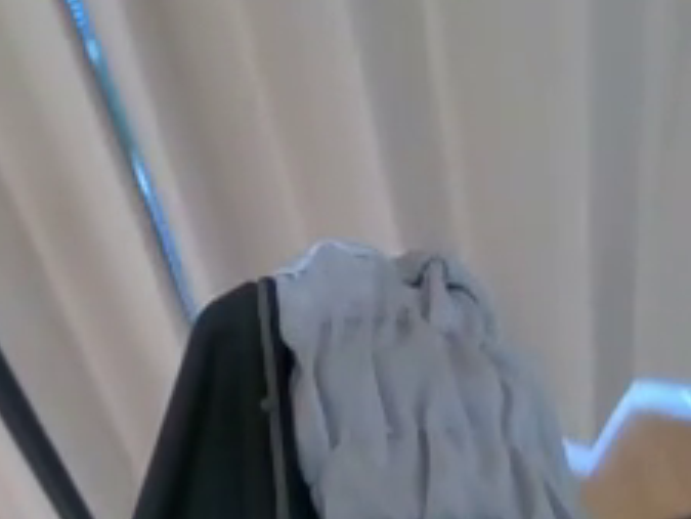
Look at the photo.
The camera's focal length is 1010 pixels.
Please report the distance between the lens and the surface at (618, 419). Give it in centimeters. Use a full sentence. The surface at (618, 419) has a depth from the camera of 128 centimeters.
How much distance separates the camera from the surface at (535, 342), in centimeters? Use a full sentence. The depth of the surface at (535, 342) is 114 centimeters.
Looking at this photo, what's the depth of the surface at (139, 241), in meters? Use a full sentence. The depth of the surface at (139, 241) is 0.91 meters.
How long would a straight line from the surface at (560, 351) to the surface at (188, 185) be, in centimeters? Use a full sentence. As the crow flies, the surface at (560, 351) to the surface at (188, 185) is 49 centimeters.
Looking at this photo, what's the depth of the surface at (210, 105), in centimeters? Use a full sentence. The distance between the lens and the surface at (210, 105) is 87 centimeters.
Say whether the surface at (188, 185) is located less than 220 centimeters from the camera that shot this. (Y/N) Y
